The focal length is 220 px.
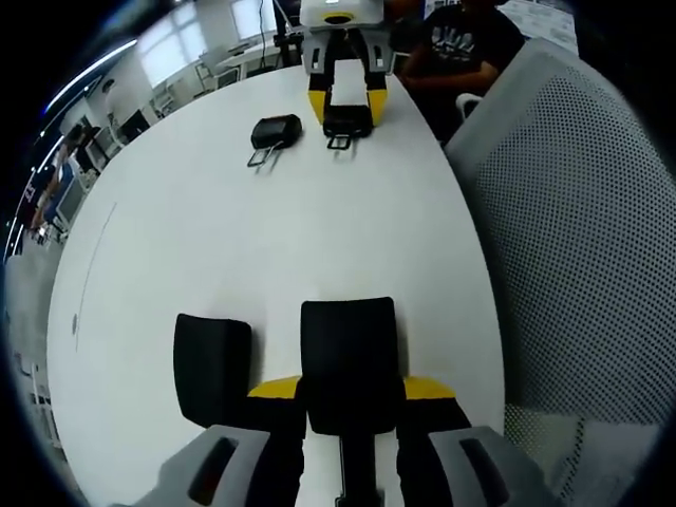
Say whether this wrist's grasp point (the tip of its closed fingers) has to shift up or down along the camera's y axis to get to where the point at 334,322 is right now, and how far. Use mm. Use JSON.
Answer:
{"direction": "up", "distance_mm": 31}

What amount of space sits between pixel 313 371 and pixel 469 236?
0.494 feet

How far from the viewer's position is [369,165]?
0.641 ft

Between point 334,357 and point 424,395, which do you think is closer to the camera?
point 424,395

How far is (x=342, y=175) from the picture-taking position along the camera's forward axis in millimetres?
191

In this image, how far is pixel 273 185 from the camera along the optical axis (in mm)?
193

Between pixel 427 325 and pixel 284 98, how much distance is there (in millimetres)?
386

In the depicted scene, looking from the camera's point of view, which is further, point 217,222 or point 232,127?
point 232,127

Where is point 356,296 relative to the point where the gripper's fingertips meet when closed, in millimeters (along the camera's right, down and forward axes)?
(3, -40, 31)

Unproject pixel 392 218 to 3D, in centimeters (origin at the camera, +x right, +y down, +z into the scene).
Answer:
(3.6, -3.9, 16.9)

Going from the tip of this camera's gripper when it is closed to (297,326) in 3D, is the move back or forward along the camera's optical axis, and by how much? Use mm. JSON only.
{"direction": "forward", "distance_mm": 25}

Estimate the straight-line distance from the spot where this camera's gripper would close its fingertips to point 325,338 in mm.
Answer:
29

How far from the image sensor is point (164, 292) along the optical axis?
15.6cm

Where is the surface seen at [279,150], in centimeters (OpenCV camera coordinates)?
(-7.5, -13.1, 21.6)

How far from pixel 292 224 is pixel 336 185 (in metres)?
0.05

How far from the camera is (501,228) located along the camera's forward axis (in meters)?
0.16

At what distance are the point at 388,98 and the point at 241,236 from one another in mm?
288

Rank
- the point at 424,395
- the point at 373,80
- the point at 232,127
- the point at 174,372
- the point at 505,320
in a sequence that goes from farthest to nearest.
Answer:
the point at 232,127
the point at 373,80
the point at 505,320
the point at 174,372
the point at 424,395

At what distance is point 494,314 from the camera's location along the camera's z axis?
0.13m

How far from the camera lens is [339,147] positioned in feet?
0.67

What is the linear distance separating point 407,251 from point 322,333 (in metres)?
0.09

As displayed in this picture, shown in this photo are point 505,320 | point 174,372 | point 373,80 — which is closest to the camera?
point 174,372

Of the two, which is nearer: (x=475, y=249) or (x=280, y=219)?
(x=475, y=249)

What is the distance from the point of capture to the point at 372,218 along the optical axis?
0.17 meters

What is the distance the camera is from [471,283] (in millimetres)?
145

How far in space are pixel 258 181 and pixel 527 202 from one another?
24.5 centimetres

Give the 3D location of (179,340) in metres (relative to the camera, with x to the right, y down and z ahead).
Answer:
(-0.108, 0.046, 0.109)
